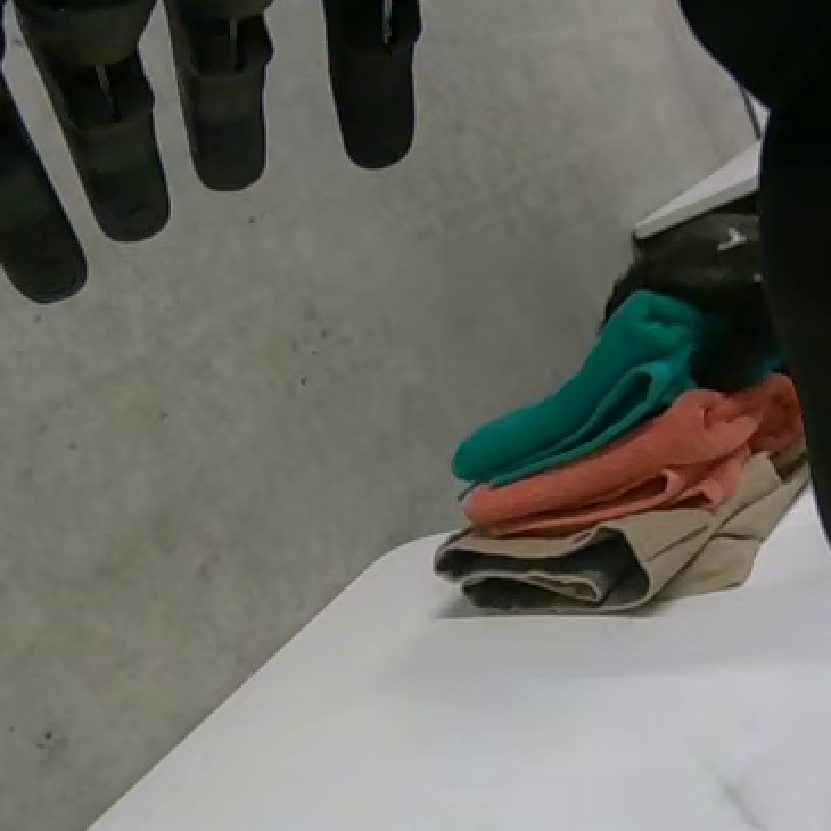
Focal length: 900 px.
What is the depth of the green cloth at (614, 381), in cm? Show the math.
Physical span: about 18.1 cm
Edges: (497, 484), (696, 310)
Span in pixels = sqrt((696 - 497)^2 + (484 - 310)^2) = 264 px
Distance from the camera = focal length * physical span / span in pixels = 900 * 18.1 / 264 = 61.7 cm
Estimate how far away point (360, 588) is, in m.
0.917
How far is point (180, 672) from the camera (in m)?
0.782
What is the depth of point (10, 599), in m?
0.682
